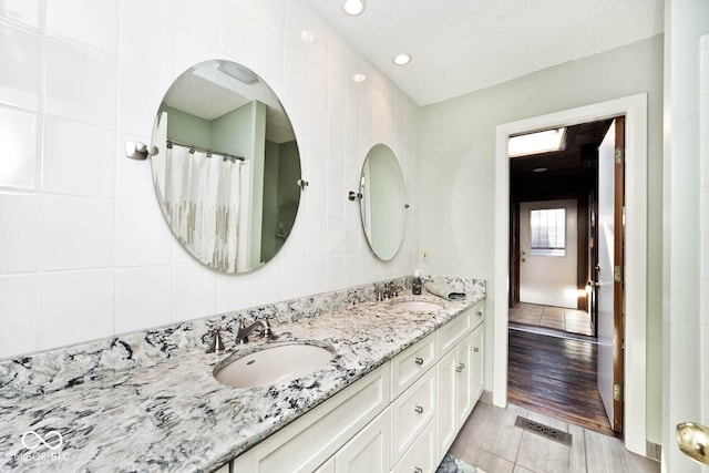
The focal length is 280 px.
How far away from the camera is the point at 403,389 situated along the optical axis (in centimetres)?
112

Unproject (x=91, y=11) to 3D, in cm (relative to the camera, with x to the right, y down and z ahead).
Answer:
(-74, -63, 79)

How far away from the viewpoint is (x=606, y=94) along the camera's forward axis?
1.75 meters

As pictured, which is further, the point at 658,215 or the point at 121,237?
the point at 658,215

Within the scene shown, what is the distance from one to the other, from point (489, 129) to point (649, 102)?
86 cm

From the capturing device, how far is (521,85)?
2051 mm

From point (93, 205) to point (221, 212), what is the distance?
0.37 metres

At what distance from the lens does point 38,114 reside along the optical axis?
2.36ft

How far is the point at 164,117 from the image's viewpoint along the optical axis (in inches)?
37.0

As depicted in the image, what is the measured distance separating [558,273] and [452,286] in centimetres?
428

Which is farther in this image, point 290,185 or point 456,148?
point 456,148

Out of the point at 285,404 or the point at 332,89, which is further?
the point at 332,89

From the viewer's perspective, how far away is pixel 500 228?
207 cm

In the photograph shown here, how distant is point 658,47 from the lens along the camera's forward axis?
1.61 meters

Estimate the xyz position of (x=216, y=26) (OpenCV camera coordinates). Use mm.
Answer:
(-528, -806, 1086)

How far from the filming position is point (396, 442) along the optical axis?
106 cm

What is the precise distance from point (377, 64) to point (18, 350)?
2.14 meters

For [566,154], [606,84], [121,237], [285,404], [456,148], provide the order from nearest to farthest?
[285,404], [121,237], [606,84], [456,148], [566,154]

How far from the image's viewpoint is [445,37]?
1.66 metres

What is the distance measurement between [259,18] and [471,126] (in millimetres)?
1678

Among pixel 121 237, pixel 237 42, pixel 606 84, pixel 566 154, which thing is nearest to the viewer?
pixel 121 237

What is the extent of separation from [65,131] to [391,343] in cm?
118

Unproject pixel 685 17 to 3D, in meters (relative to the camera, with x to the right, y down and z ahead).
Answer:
(1.36, -0.90, 1.16)
